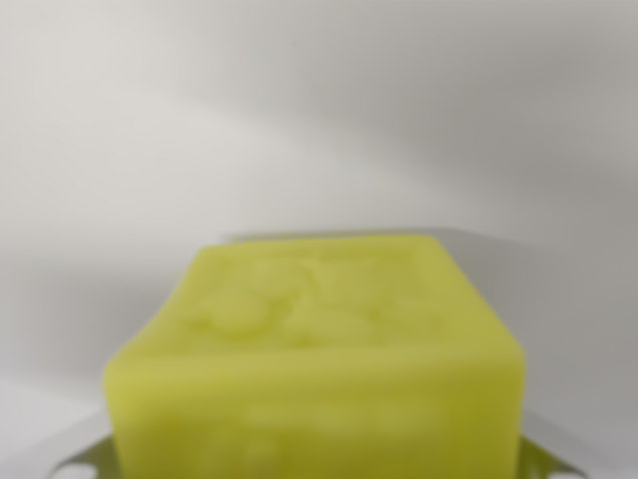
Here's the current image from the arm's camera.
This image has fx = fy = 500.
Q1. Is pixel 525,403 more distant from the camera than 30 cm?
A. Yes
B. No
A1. B

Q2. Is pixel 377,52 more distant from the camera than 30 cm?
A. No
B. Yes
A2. A

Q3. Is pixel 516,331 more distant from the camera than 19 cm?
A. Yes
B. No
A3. B

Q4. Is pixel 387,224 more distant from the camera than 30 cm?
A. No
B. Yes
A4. A

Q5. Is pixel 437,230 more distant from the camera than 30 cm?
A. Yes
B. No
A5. B

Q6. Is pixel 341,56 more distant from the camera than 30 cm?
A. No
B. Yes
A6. A

